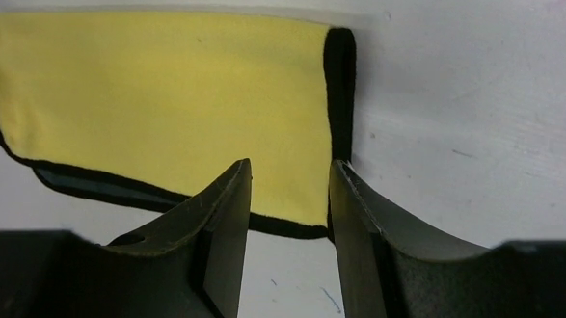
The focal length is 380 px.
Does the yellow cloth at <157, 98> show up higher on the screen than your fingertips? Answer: yes
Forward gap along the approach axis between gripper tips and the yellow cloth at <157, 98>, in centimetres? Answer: 9.7
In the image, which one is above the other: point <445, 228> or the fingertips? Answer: the fingertips
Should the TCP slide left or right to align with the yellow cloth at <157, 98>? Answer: left
